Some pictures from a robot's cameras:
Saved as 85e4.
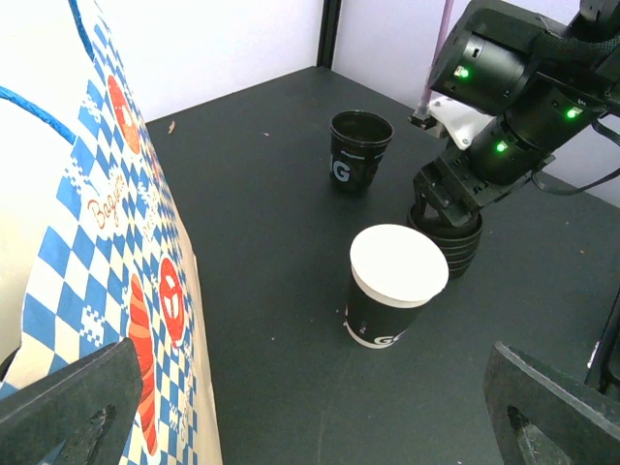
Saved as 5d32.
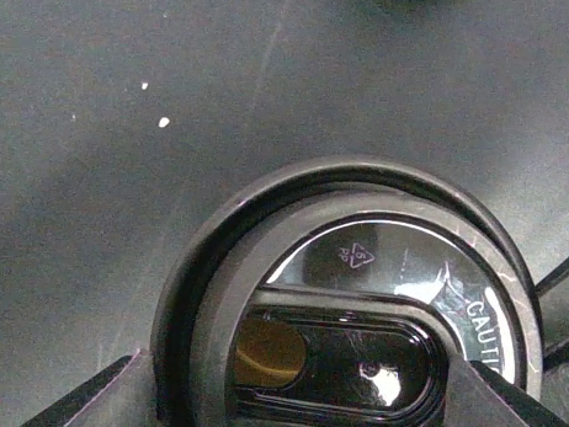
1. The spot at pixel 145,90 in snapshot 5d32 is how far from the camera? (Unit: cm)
Roughly 20.7 cm.
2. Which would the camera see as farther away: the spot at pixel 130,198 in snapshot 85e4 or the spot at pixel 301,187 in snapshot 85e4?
The spot at pixel 301,187 in snapshot 85e4 is further.
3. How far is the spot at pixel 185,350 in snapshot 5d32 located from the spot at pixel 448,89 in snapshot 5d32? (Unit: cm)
It comes to 18.2 cm.
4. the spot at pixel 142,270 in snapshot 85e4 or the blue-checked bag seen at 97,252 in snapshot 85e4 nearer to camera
Closer: the blue-checked bag seen at 97,252 in snapshot 85e4
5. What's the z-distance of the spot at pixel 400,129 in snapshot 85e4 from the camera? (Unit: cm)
Approximately 72.4 cm.
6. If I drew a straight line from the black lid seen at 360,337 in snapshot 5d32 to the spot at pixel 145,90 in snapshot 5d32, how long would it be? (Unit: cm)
It's about 15.4 cm.
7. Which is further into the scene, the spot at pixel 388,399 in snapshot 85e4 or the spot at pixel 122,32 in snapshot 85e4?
The spot at pixel 122,32 in snapshot 85e4 is more distant.
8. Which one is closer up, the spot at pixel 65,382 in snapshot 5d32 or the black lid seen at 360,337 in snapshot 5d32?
The black lid seen at 360,337 in snapshot 5d32 is the nearer one.
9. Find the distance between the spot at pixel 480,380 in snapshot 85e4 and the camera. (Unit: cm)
About 38.5 cm from the camera.
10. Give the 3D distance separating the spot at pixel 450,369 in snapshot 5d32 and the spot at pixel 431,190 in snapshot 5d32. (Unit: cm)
Straight line: 3.8 cm.
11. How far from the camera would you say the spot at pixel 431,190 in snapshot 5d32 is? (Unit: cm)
That's 10.6 cm.
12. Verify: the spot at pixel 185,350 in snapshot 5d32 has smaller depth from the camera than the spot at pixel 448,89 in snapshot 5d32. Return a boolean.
true
